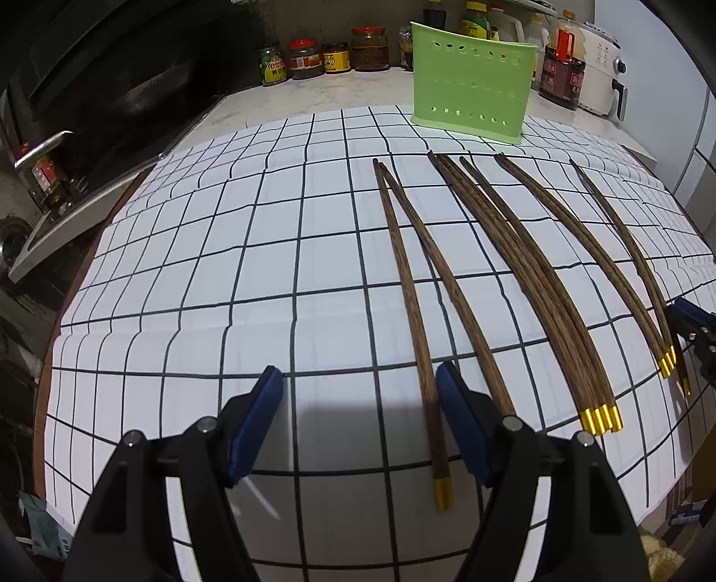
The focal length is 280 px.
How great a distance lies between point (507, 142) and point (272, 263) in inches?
11.69

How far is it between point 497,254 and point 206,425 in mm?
177

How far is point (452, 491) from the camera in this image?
0.307ft

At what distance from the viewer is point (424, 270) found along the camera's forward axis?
0.512ft

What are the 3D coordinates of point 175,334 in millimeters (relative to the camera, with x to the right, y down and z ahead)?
(-113, 20, 144)

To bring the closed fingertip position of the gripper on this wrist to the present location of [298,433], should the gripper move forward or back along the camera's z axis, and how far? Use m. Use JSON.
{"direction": "back", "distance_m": 0.018}

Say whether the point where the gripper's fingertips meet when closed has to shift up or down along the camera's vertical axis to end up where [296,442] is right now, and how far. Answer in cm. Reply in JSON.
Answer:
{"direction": "down", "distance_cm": 2.9}

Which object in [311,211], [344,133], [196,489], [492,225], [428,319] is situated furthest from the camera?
[344,133]

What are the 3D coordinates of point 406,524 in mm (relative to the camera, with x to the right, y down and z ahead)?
(21, 94, 88)

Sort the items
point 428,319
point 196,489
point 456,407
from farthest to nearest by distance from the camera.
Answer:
point 428,319 → point 456,407 → point 196,489

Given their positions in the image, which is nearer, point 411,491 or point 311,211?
point 411,491

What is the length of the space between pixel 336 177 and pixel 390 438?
0.651ft

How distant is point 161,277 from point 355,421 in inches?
6.90

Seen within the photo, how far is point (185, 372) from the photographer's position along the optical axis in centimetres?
13.0

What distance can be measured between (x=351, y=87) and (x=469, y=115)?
298 mm

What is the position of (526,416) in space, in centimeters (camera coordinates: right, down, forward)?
(8.1, 5.5, 10.7)

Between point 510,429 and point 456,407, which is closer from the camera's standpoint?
point 510,429

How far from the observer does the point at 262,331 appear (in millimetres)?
141

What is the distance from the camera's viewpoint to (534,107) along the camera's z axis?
36.8 centimetres

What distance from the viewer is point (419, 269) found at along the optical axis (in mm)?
156

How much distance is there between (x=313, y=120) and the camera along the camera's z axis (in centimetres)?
31.0

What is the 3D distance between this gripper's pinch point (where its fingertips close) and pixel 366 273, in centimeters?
5.8

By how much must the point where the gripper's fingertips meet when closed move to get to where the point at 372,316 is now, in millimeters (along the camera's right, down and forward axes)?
(8, -27, 11)

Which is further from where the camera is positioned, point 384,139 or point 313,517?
point 384,139

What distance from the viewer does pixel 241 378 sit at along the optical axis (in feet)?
0.42

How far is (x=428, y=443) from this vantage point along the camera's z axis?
10.7 cm
